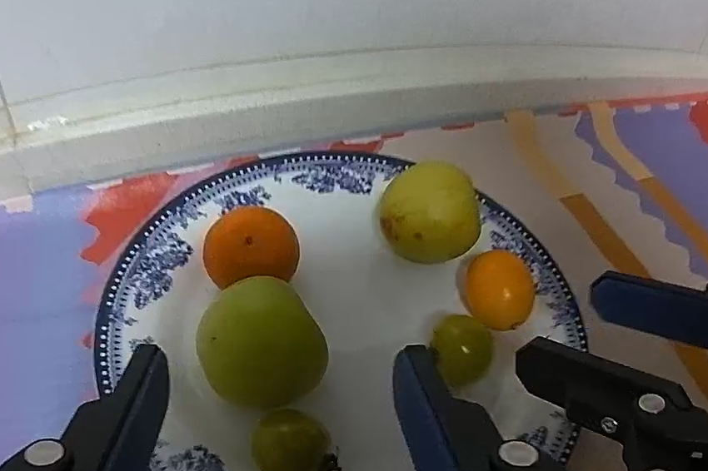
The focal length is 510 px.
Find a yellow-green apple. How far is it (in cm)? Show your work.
Pixel: (428, 209)
Edges: (423, 161), (433, 264)
Apparent span = √((433 − 423)² + (264 − 161)²) = 103 px
Actual span ≈ 4.7 cm
Distance = focal length × actual span ÷ apparent span = 510 × 4.7 ÷ 103 = 23.3 cm
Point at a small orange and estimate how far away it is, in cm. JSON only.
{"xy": [496, 288], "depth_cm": 20.3}
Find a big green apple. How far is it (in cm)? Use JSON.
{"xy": [261, 342], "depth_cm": 16.8}
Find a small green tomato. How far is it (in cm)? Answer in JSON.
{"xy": [288, 443], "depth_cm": 15.7}
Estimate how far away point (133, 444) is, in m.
0.089
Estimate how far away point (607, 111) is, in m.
0.337
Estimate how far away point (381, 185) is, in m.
0.273
